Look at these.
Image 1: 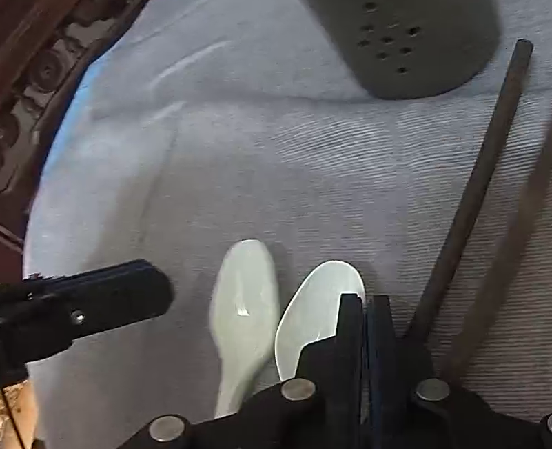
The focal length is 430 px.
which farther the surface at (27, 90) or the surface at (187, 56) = the surface at (27, 90)
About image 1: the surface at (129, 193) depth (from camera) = 23.8 cm
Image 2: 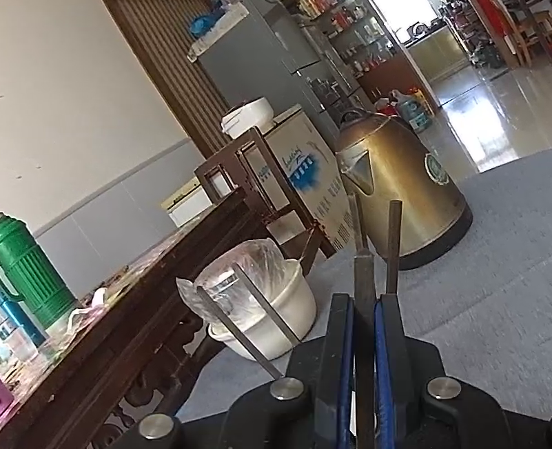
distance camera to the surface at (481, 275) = 42.0 cm
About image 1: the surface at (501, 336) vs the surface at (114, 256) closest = the surface at (501, 336)
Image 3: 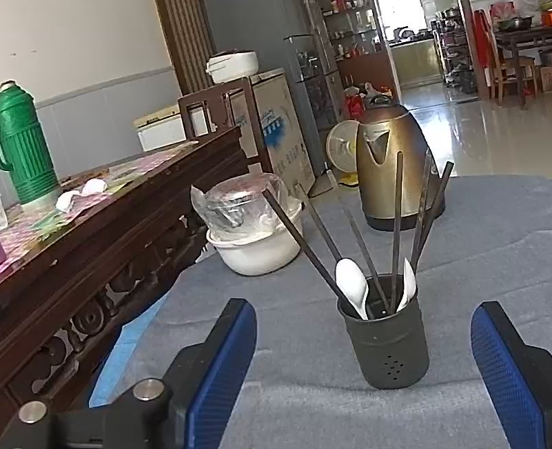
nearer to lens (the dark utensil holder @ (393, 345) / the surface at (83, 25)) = the dark utensil holder @ (393, 345)
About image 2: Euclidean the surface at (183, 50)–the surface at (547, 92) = 248.2 cm
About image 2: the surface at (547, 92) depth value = 223.5 cm
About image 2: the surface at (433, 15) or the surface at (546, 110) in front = the surface at (546, 110)
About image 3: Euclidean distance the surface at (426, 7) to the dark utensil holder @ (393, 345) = 426.8 cm
